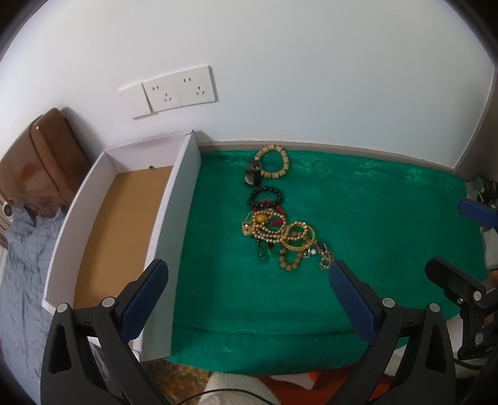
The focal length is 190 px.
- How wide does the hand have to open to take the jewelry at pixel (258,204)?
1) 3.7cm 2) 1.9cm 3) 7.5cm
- 3)
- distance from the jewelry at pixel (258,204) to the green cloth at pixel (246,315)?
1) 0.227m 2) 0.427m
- 1)
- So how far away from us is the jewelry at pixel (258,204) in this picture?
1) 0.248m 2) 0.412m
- 2)
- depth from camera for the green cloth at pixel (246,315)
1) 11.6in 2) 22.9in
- 1)
